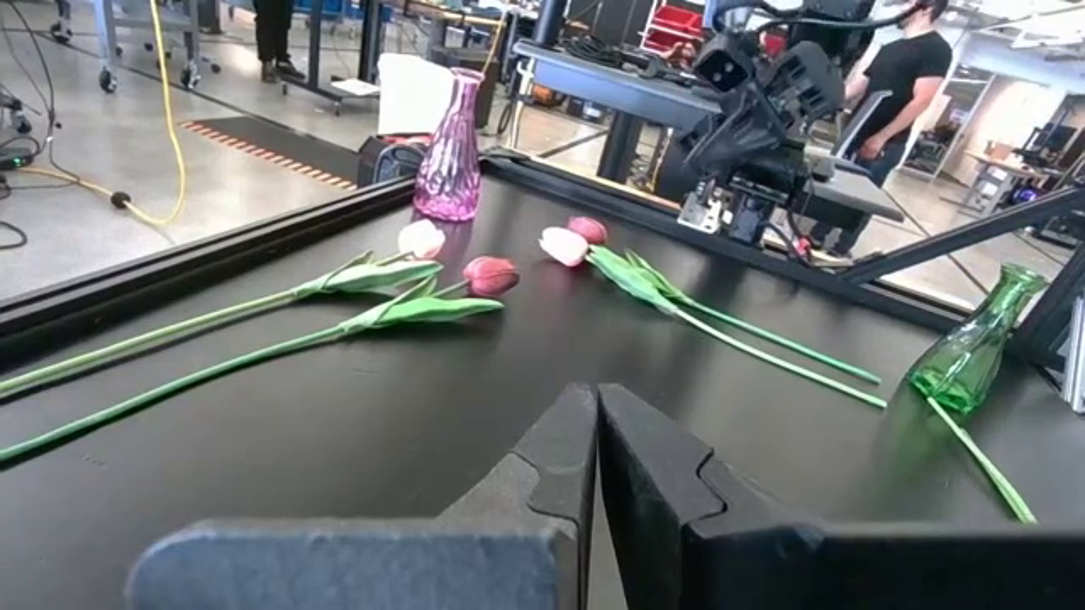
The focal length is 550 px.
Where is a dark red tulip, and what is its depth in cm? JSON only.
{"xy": [492, 273], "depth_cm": 43.8}
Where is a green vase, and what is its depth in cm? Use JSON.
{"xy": [951, 375], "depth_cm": 48.6}
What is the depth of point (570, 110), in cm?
513.9
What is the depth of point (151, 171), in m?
2.472
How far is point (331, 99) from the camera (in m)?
4.200
